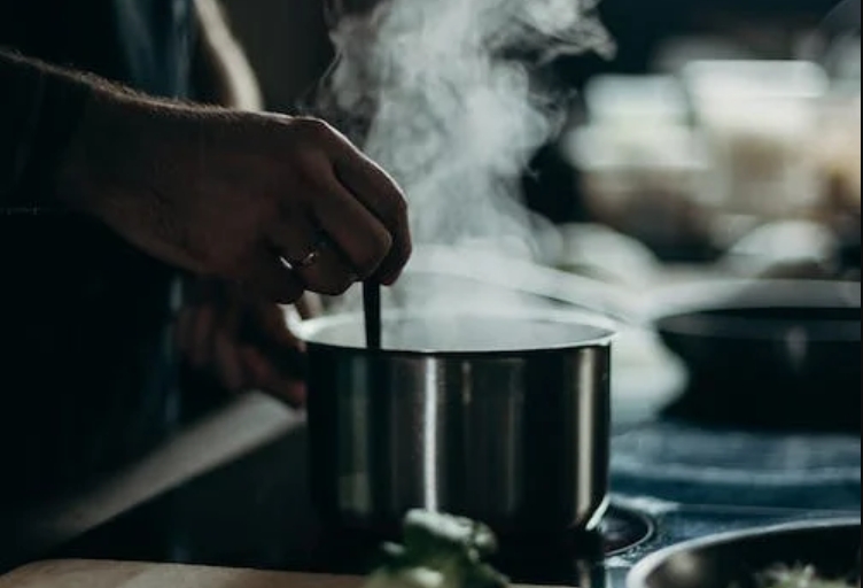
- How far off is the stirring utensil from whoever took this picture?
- Roughly 1.38 m.
